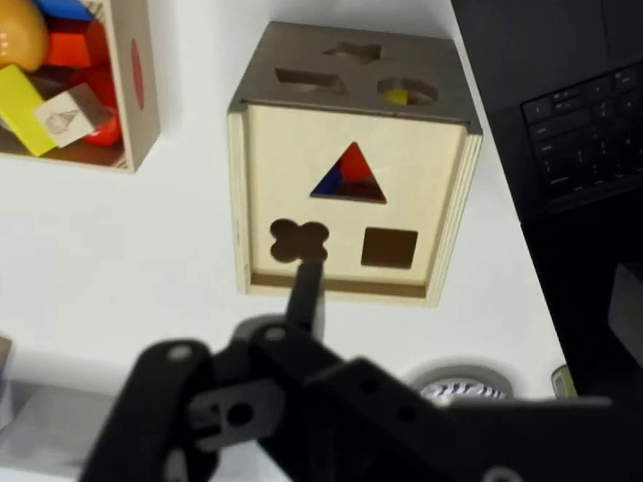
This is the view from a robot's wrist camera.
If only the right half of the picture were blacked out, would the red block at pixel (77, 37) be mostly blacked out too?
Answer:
No.
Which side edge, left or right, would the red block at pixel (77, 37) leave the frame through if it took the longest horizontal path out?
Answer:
Right.
